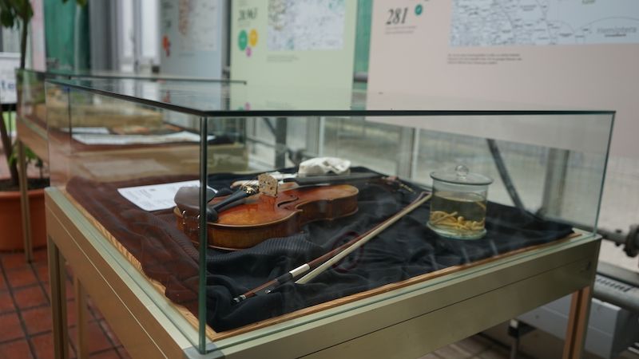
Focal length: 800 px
Between the violin bow at [331, 253] and point [398, 63], the one more in the foreground is the violin bow at [331, 253].
distance from the glass jar at [458, 203] to the glass jar lid at [462, 176] is roughly 0.10 meters
Relative to the camera, the glass jar lid at [462, 176] sits at a depth of 2.05 meters.
Comparing point [625, 301] and the glass display case at [313, 191], the smaller distance from the camera belongs to the glass display case at [313, 191].
The camera's distance to the glass jar at [458, 203] comes out to 1.98 meters.
Straight-line distance, point [398, 63] to the violin bow at [331, 253]: 1.46 meters.
distance from the glass display case at [313, 191] to point [140, 286] is roughly 0.46 meters
